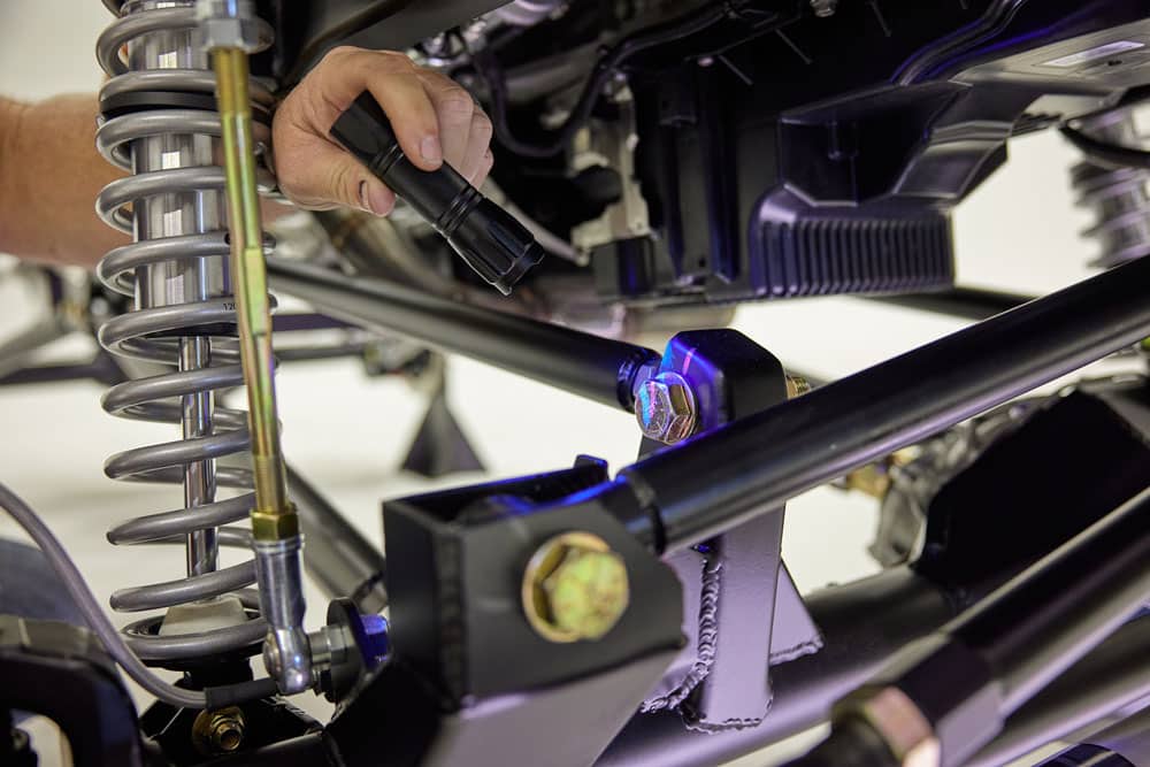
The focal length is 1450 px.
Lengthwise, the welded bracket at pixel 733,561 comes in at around 15.5 cm.
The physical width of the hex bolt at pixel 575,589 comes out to 3.5 cm.
